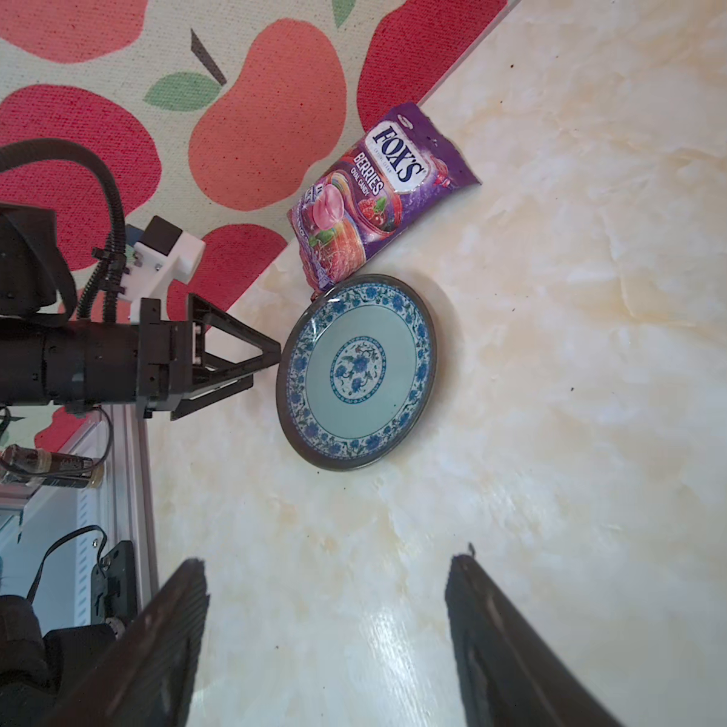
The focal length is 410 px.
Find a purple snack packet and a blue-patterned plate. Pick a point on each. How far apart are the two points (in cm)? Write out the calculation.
Purple snack packet: at (401, 168), depth ≈ 34.1 cm
Blue-patterned plate: at (357, 369), depth ≈ 33.5 cm
Gap in the image plane ≈ 16.2 cm
Depth gap = 34.1 - 33.5 = 0.6 cm
Straight-line distance = √(gap in the image plane² + depth gap²) = √(16.2² + 0.6²) = 16.2 cm
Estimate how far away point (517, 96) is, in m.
0.328
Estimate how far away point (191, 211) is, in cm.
45.4
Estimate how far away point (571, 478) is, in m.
0.224
